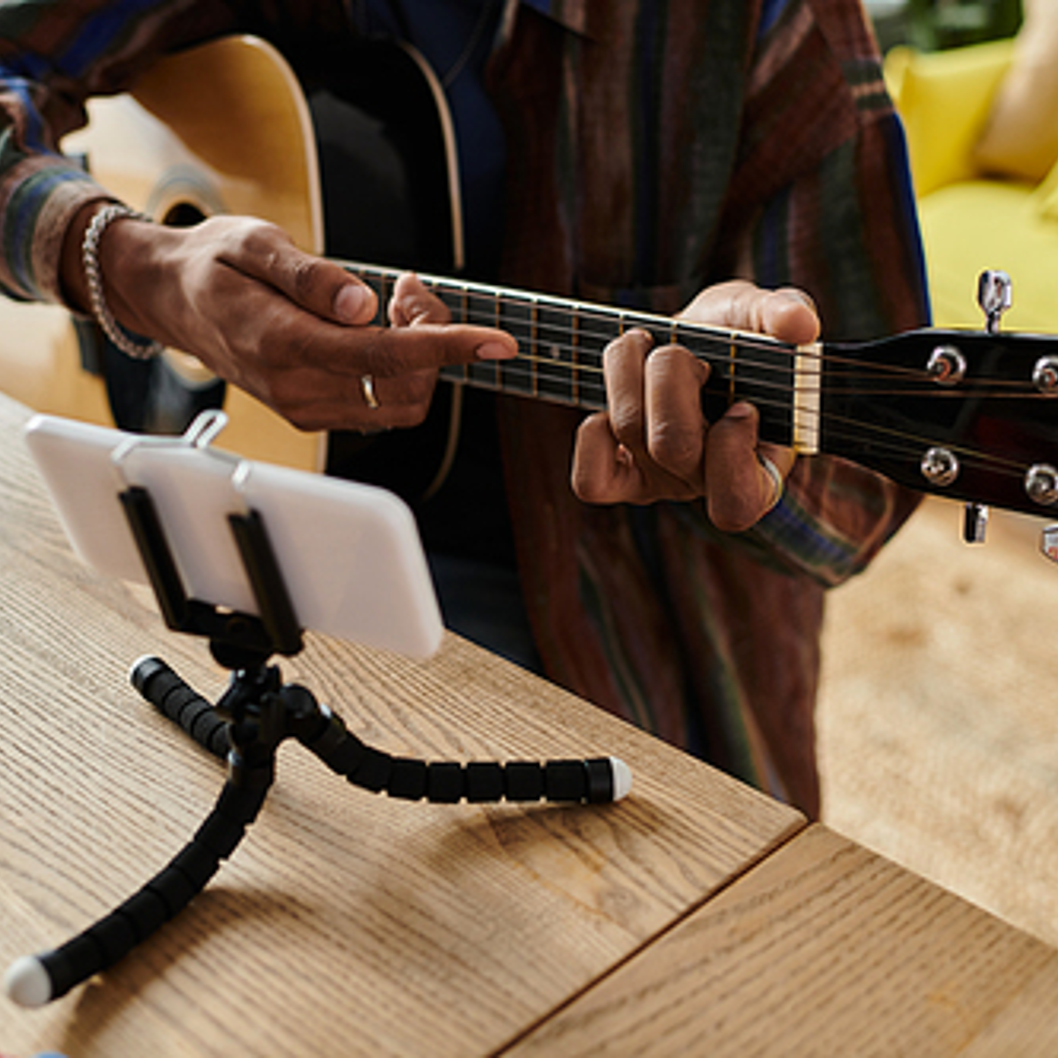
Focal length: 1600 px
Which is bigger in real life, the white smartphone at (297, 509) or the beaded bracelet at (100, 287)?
white smartphone
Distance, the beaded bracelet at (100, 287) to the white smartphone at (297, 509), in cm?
44.5
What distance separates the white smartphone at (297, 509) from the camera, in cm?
53.0
